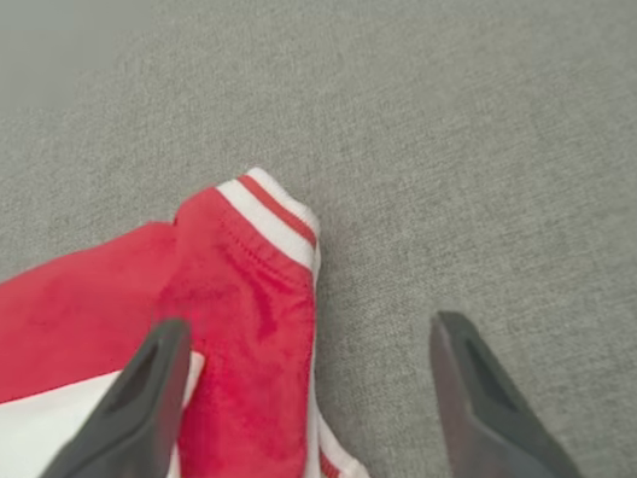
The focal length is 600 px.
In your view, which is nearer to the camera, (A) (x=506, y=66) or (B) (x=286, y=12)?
(A) (x=506, y=66)

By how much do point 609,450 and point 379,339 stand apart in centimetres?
5.5

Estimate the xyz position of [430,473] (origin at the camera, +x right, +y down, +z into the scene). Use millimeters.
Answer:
(24, 51, 130)

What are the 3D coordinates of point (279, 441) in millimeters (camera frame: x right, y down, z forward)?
(-8, 43, 125)

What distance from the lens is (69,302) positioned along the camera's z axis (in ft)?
0.574

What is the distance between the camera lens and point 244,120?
21.5 cm

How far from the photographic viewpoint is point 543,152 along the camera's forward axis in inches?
5.96

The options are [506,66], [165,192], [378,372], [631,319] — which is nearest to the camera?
[631,319]

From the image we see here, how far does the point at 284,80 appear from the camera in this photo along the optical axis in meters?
0.215

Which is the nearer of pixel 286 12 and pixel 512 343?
pixel 512 343

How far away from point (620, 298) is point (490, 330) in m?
0.028

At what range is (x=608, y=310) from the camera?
0.417 feet

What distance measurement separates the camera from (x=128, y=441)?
7.6cm

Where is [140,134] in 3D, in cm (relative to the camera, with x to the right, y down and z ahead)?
(-7.4, -4.3, 24.4)

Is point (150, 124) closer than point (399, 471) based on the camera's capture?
No

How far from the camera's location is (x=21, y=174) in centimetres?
27.8

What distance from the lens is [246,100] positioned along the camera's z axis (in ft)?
0.722

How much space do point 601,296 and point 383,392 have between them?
5.3 centimetres

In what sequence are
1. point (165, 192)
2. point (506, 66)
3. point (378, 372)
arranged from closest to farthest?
point (378, 372)
point (506, 66)
point (165, 192)

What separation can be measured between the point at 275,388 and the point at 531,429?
0.066m

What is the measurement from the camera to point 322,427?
5.37 inches

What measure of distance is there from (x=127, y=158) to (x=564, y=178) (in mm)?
167

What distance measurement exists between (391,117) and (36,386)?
0.132 m
